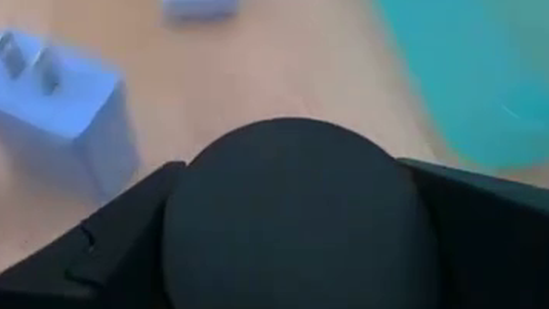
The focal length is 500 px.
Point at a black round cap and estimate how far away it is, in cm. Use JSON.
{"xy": [299, 232], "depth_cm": 7.8}
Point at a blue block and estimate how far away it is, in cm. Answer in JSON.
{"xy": [49, 112], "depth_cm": 14.4}
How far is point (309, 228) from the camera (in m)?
0.079
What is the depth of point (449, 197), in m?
0.080
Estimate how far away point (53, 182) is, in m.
0.183
